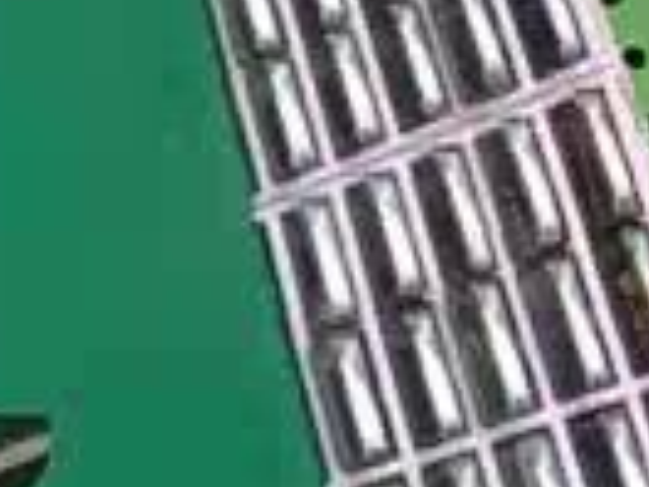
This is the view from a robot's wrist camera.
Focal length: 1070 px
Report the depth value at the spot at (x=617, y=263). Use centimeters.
53.9 centimeters
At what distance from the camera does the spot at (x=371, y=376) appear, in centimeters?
58.4 centimeters
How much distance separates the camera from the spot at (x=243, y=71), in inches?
25.7 inches
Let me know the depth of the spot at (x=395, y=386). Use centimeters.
57.8 centimeters
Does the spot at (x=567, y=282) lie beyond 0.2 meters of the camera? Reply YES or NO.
YES
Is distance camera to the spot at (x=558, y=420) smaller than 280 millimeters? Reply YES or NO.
NO
